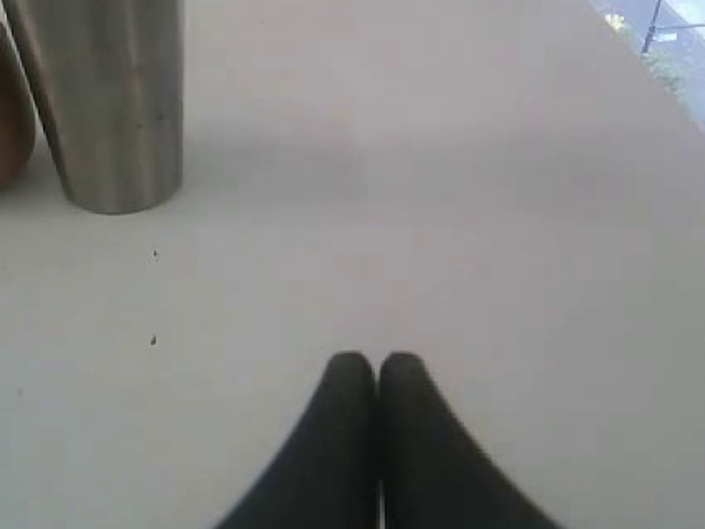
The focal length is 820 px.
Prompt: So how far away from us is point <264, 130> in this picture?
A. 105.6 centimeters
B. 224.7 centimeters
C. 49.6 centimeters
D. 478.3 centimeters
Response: C.

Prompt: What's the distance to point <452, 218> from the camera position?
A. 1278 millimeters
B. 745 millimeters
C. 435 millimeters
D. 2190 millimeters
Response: C.

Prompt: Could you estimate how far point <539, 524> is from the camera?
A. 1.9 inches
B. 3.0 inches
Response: B.

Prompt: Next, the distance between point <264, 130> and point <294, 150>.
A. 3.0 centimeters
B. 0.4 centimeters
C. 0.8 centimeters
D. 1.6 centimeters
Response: A.

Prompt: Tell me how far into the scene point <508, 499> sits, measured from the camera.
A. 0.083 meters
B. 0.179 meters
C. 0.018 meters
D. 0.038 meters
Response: A.

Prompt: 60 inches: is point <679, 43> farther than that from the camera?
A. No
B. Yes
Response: B.

